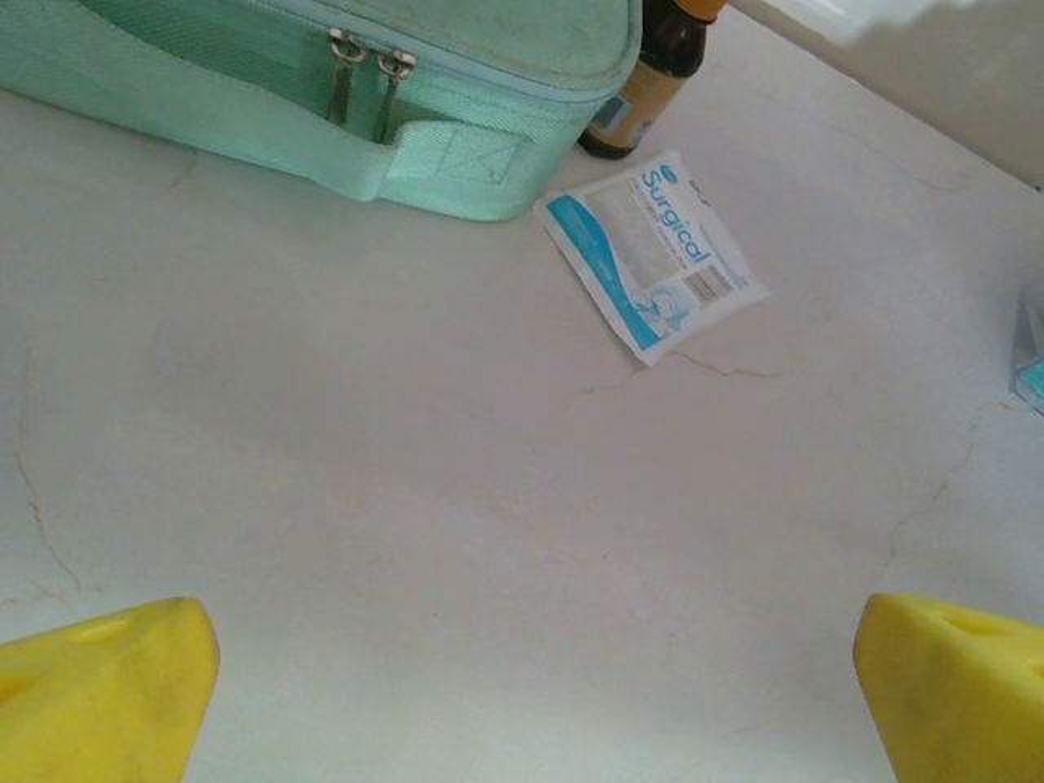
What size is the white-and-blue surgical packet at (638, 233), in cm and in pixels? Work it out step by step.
Real span ~ 9.2 cm
Edge pixels: (603, 179), (701, 330)
Span in pixels = sqrt((701 - 603)**2 + (330 - 179)**2) = 180 px
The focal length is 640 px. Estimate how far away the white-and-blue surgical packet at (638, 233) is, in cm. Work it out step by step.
Distance = focal length * real span / span in pixels = 640 * 9.2 / 180 = 32.7 cm
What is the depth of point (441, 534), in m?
0.241
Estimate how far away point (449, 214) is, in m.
0.287
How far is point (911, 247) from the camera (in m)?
0.424
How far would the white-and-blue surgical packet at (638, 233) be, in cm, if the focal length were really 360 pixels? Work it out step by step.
Distance = focal length * real span / span in pixels = 360 * 9.2 / 180 = 18.4 cm
